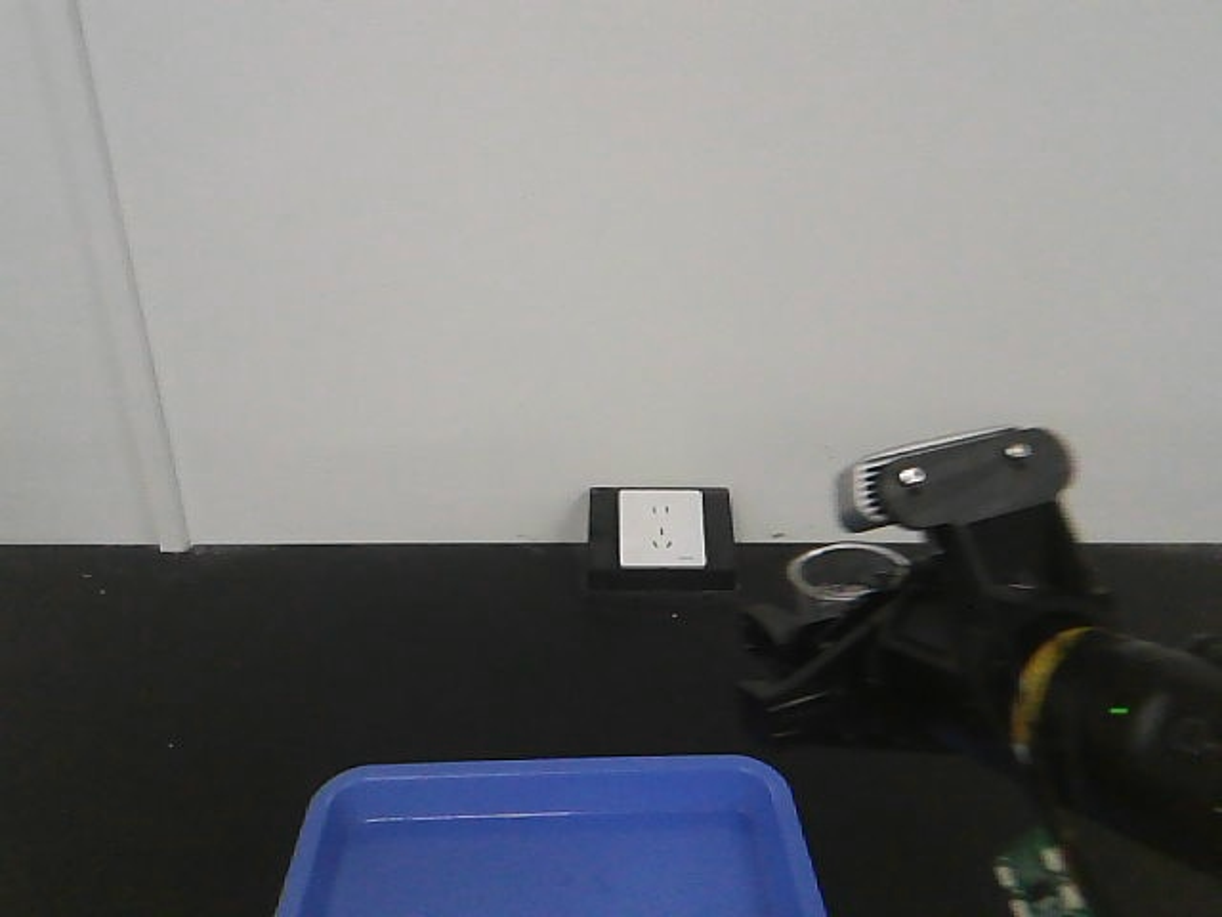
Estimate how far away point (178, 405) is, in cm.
94.7
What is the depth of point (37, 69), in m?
0.80
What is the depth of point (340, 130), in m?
0.83
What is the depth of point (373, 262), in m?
0.88
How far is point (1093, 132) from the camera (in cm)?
83.8
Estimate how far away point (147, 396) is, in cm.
93.2
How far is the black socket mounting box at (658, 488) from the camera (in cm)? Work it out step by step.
True size ≈ 14.5 cm
Endpoints: (589, 490), (728, 486)
Size in the image = sqrt((728 - 589)^2 + (490 - 486)^2) = 139 px
Focal length ≈ 940 px
Distance from the camera = focal length * true size / size in the image = 940 * 14.5 / 139 = 98.1 cm
